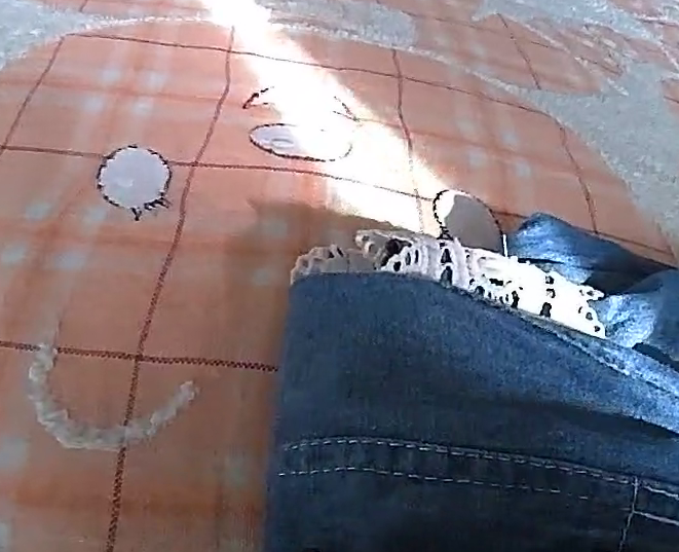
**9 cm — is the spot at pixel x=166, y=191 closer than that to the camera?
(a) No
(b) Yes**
(a) No

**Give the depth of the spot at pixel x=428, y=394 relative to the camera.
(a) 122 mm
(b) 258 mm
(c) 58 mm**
(a) 122 mm

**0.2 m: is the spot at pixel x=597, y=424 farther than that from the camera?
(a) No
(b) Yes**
(a) No

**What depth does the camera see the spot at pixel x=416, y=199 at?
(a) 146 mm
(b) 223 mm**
(b) 223 mm

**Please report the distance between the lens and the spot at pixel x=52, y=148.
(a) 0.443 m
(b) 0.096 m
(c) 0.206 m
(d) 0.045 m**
(c) 0.206 m

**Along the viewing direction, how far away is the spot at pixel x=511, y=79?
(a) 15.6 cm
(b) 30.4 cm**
(b) 30.4 cm

